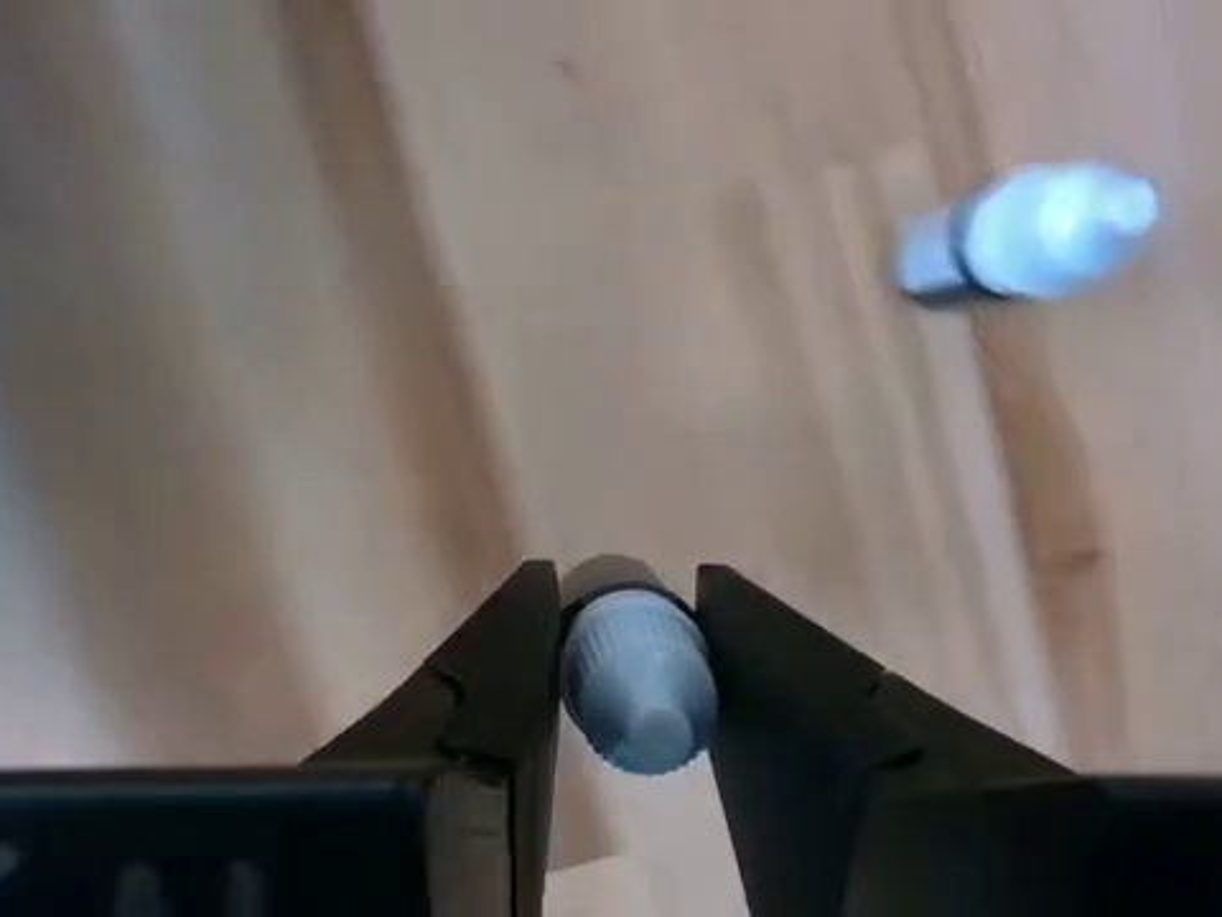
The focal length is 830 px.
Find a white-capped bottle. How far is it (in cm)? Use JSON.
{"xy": [1047, 233], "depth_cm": 10.8}
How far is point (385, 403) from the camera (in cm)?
14.6
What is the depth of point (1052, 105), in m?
0.144
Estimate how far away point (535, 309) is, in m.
0.145
